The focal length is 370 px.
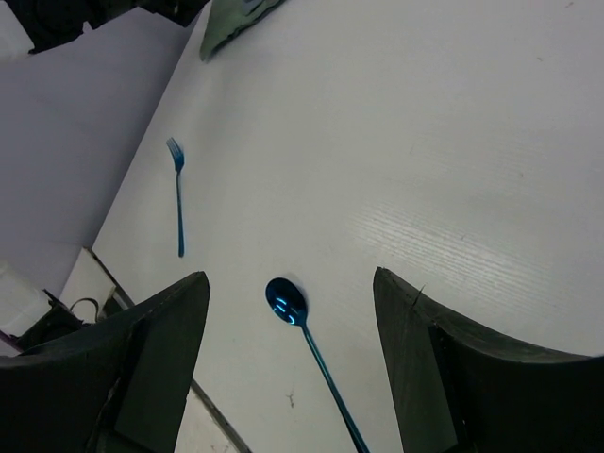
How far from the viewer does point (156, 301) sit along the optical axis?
0.106 metres

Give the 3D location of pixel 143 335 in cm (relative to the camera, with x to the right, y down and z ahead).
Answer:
(-3.8, 2.5, 8.8)

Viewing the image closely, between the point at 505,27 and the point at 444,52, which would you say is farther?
the point at 444,52

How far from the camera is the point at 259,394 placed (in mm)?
393

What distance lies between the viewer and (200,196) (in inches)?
21.79

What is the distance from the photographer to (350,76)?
0.431 meters

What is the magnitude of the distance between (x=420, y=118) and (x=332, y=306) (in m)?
0.201

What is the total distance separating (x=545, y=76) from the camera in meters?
0.301

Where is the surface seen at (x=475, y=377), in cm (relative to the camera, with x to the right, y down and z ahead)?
(2.9, 2.5, 6.2)

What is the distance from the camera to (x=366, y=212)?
1.210 feet

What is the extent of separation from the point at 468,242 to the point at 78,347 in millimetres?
291

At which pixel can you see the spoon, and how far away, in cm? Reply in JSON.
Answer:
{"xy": [286, 305], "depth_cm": 37.9}

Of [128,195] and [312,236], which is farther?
[128,195]

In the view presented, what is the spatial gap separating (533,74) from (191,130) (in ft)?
1.626

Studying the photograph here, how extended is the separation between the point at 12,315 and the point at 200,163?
309 mm

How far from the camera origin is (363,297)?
1.141 ft

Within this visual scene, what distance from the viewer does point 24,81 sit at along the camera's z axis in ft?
1.972

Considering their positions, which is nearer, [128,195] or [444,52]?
[444,52]
